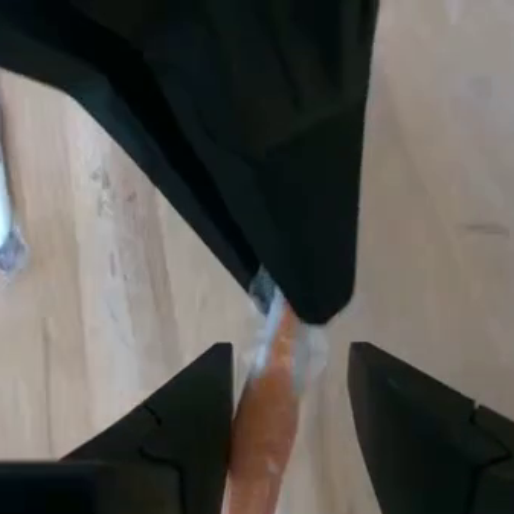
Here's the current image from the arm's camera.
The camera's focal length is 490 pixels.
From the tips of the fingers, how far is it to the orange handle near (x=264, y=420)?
Around 1.9 cm to the orange handle near (x=264, y=420).
